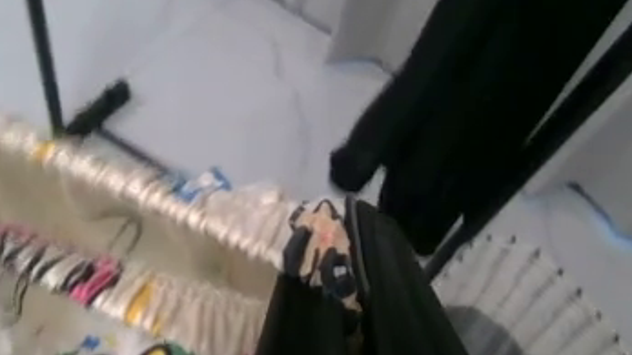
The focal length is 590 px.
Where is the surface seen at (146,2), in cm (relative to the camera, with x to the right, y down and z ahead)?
(-41.0, -41.7, 145.1)

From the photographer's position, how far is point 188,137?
4.132ft

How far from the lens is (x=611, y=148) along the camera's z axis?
4.306 ft

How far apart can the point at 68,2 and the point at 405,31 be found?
787 mm

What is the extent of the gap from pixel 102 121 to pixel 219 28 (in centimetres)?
40.1

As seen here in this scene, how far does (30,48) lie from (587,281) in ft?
4.350

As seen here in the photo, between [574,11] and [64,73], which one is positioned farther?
[64,73]

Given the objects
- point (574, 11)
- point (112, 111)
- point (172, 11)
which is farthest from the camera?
point (172, 11)

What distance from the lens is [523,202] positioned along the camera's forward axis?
1.390 meters

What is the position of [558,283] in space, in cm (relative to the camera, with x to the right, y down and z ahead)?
(30.0, 13.2, 74.0)

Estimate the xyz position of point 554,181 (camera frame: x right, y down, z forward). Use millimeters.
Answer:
(547, 11, 1393)

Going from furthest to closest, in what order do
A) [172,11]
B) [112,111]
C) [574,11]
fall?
[172,11] > [112,111] > [574,11]

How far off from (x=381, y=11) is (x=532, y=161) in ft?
2.819

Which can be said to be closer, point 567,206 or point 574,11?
point 574,11

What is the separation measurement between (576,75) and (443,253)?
11.78 inches

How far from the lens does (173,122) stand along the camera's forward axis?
127.2cm

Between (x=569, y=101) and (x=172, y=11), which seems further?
(x=172, y=11)

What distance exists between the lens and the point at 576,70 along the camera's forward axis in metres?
0.550

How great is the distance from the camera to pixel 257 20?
1510 mm

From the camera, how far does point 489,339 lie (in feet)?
2.816

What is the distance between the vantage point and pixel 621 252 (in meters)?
1.387

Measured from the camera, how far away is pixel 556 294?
0.745 metres

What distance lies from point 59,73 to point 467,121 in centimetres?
99.2
